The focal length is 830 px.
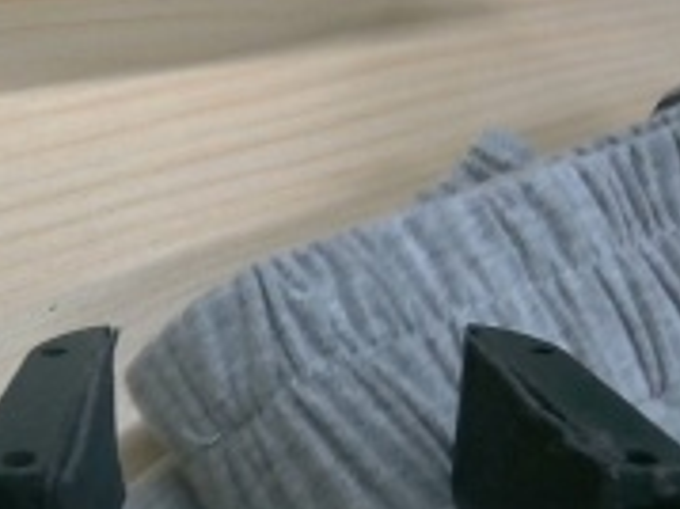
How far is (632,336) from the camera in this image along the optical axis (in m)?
0.157

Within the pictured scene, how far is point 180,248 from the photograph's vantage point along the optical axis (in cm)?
18.8

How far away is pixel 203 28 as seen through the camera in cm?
24.5

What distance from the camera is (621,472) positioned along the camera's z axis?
7.2cm

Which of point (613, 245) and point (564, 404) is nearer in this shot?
point (564, 404)

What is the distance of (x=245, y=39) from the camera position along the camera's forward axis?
25.2 cm

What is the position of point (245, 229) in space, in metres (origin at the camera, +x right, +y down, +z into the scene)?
(-0.024, -0.006, 0.203)

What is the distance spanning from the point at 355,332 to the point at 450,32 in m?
0.212

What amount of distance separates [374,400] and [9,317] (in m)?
0.078

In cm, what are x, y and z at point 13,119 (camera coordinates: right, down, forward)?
(-7.6, -3.2, 18.8)

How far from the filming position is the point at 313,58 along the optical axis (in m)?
0.263

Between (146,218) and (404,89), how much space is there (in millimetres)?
118

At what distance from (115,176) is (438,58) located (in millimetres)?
147

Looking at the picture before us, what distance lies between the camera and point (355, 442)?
11.6cm

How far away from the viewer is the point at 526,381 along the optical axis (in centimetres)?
9.0

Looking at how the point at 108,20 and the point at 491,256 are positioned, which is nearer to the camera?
the point at 491,256

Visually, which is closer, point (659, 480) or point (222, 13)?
point (659, 480)

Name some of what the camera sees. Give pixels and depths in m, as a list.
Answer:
- waistband (560, 233): 0.159 m
